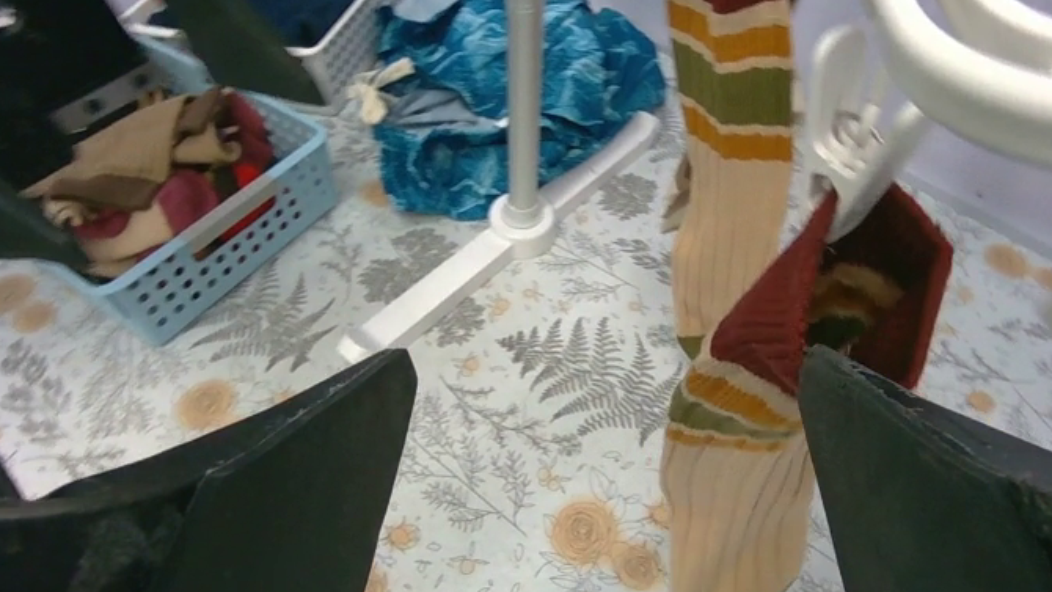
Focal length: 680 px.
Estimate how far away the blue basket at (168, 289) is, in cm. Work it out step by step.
True span ≈ 21.0 cm
Edges: (105, 309), (318, 126)
Apparent span = √((318 - 105)² + (309 - 126)²) = 281 px
Distance = focal length × true span / apparent span = 680 × 21.0 / 281 = 50.8 cm
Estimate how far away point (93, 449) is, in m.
0.469
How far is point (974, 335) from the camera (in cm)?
56.2
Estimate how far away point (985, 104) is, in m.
0.095
